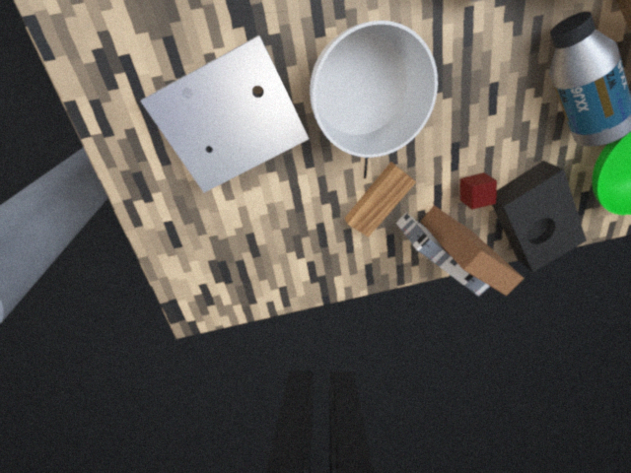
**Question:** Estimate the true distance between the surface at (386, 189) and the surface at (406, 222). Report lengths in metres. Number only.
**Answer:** 0.047

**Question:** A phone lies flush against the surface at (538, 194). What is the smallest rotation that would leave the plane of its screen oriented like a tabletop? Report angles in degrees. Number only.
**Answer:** 0

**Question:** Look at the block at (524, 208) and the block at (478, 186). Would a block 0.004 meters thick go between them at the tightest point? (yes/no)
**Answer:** yes

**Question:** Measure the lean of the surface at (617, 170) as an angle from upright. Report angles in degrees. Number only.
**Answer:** 90

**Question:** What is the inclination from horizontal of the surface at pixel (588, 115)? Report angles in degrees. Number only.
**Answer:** 51

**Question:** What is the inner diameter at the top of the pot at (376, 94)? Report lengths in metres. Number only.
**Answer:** 0.098

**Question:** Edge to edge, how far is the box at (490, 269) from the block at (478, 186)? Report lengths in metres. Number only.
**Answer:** 0.020

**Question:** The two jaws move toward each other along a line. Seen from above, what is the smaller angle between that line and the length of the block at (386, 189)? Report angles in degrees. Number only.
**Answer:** 53

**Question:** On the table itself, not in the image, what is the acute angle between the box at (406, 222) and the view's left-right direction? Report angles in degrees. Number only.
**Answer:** 40

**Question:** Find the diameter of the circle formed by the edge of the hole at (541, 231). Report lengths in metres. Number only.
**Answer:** 0.033

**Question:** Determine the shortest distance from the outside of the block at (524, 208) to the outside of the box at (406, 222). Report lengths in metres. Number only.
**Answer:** 0.056

